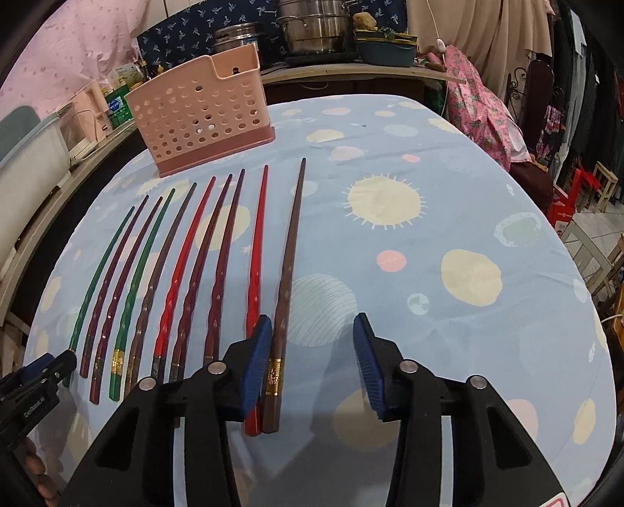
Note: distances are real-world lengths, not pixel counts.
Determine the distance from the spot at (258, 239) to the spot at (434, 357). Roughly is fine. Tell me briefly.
About 141 mm.

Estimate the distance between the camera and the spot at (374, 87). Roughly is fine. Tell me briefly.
Around 680 mm.

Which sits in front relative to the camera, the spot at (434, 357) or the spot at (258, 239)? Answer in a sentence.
It's the spot at (434, 357).

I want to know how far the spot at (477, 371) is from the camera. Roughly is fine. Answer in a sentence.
It's 98 mm away.

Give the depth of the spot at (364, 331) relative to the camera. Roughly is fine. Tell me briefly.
About 102 mm from the camera.

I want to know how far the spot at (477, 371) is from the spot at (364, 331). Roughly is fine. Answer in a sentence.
The distance is about 71 mm.

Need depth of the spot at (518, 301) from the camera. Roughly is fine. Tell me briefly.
About 115 mm.

